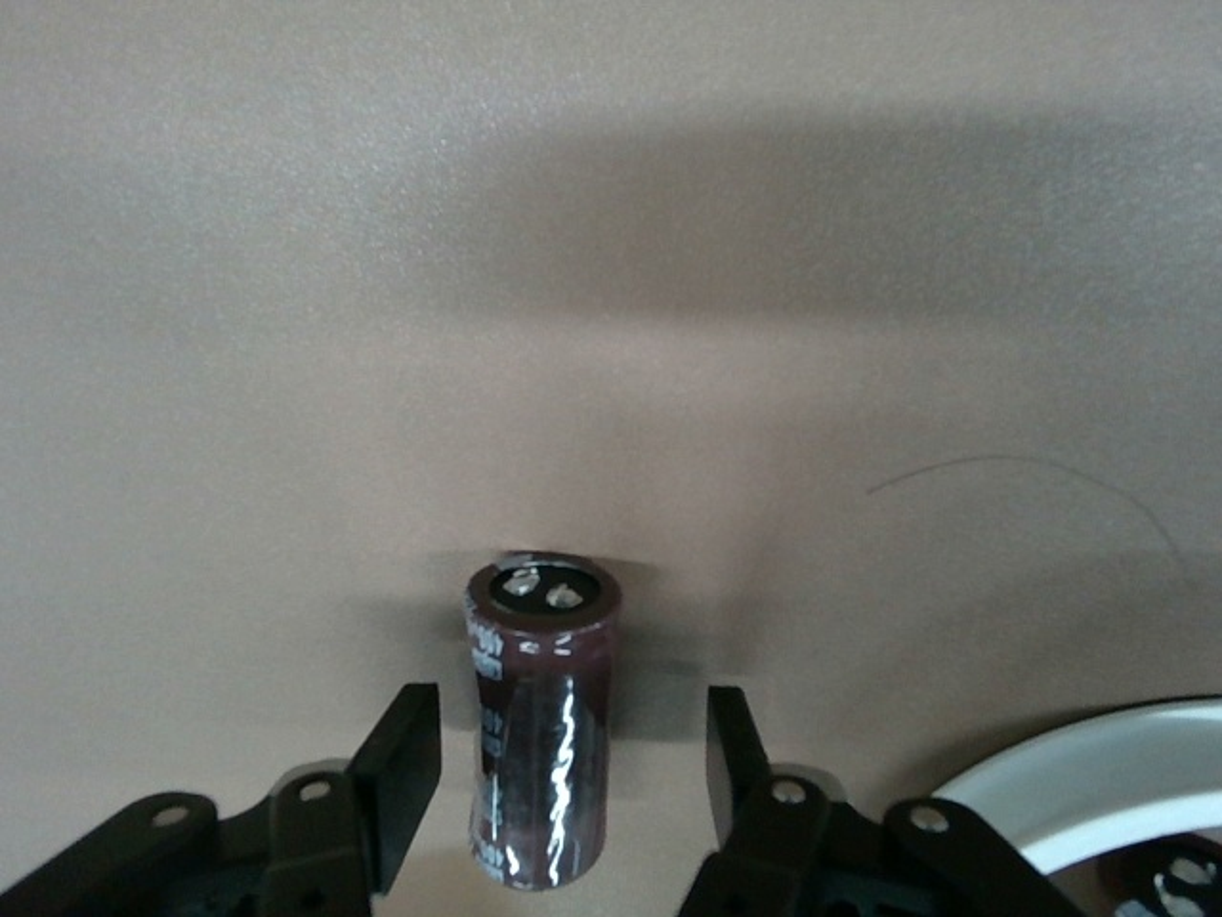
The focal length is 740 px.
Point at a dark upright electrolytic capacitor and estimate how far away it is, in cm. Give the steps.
Location: (541, 717)
Edge pixels: (479, 717), (609, 726)
Span in pixels = sqrt((609 - 479)**2 + (726 - 717)**2) = 130 px
Physical span ~ 2.6 cm
Distance from the camera = focal length * physical span / span in pixels = 740 * 2.6 / 130 = 14.8 cm
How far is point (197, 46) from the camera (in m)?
0.126
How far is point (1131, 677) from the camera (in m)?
0.152
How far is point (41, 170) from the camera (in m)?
0.134
